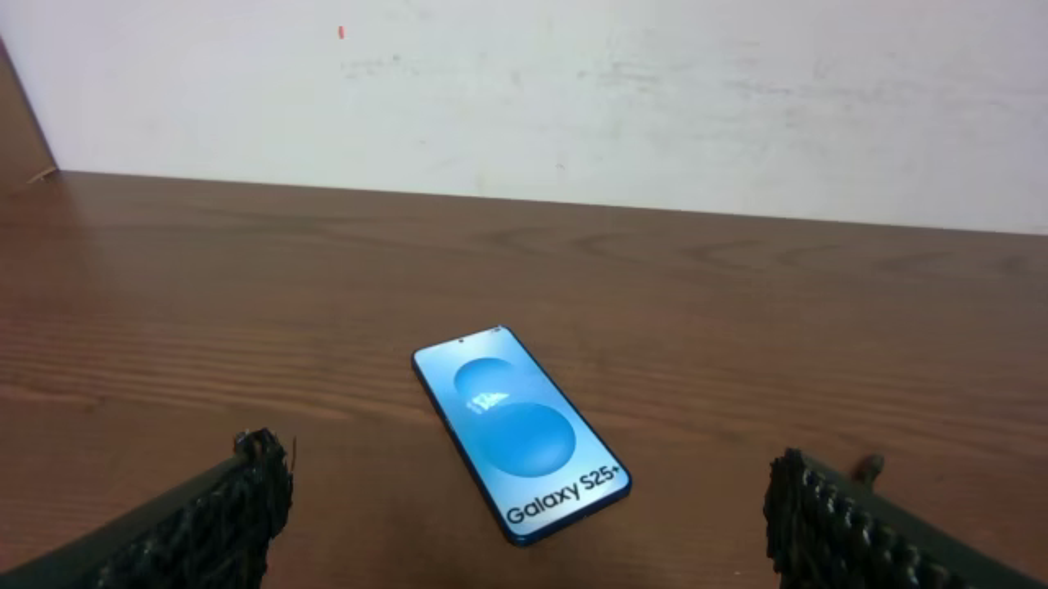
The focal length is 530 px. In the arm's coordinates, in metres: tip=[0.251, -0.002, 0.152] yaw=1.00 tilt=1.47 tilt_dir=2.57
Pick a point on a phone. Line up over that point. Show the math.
Phone: pixel (547, 472)
Spot straight below the gripper: below the picture
Gap right in the picture ~ 0.021 m
Gap up in the picture ~ 0.131 m
Picture right, in the arm's axes = (cos(yaw), sin(yaw)) = (cos(1.00), sin(1.00)) = (0.540, 0.841)
Picture up, in the arm's axes = (-sin(yaw), cos(yaw)) = (-0.841, 0.540)
Move = gap right * picture right + gap up * picture up = 0.021 * (0.540, 0.841) + 0.131 * (-0.841, 0.540) = (-0.099, 0.088) m
Target = tip + move = (0.251, -0.002) + (-0.099, 0.088) = (0.152, 0.086) m
Distance to move = sqrt((-0.099)**2 + 0.088**2) = 0.132 m
Lined up before the move (within 0.02 m)? 0.132 >= 0.02, so no
